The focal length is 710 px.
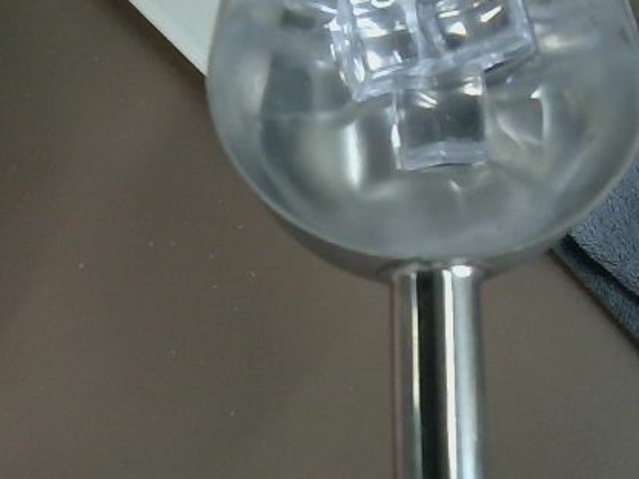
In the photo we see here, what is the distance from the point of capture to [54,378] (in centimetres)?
33.3

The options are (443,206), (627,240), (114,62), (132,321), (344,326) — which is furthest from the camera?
(114,62)

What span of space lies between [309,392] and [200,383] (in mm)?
49

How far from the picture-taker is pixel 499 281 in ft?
0.99

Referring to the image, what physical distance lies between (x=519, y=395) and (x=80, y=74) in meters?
0.26

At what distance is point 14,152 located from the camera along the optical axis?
36.0cm

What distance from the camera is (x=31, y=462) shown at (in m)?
0.33

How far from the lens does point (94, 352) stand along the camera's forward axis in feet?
1.09

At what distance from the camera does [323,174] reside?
0.15 metres

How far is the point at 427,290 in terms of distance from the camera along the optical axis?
4.72 inches

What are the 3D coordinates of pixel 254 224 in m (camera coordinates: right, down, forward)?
(-0.030, -0.007, 0.328)

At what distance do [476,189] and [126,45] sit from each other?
26.2 cm

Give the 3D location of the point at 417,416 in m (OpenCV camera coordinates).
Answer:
(0.016, 0.029, 0.113)

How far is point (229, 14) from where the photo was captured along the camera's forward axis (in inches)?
6.48

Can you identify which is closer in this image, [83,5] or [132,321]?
[132,321]

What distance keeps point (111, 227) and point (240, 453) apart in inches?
4.76

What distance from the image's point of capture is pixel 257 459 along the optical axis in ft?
1.01

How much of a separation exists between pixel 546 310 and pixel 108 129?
221mm

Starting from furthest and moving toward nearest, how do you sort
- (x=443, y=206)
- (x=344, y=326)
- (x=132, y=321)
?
1. (x=132, y=321)
2. (x=344, y=326)
3. (x=443, y=206)

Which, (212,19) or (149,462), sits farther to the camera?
(212,19)

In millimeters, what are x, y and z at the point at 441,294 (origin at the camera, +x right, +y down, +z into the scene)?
(21, 9, 119)

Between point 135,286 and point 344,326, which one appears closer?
point 344,326

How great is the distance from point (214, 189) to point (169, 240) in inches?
1.22
